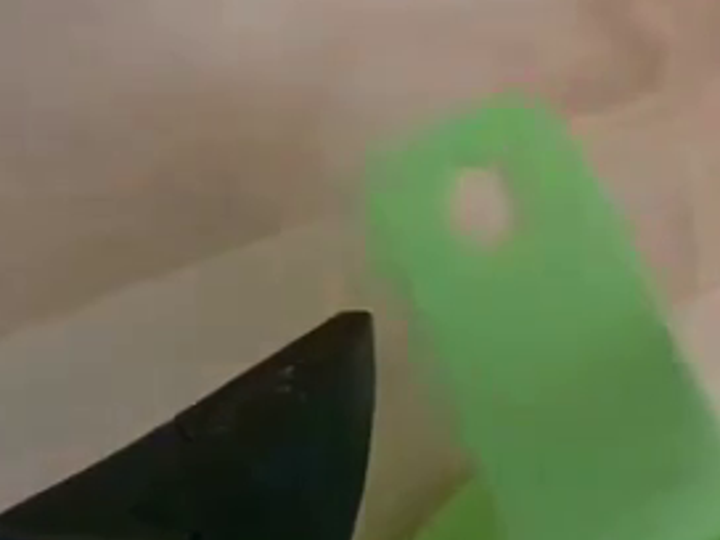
Out of the surface at (697, 181) and the surface at (287, 199), closest to the camera is the surface at (287, 199).
The camera is separated from the surface at (123, 297) by 11.8 cm.
The surface at (109, 25) appears at a camera distance of 10.8 cm.
Between the surface at (123, 297) and the surface at (522, 62), the distance is 7.1 cm.
The distance between the lens and the surface at (340, 131) is 12.6 cm.
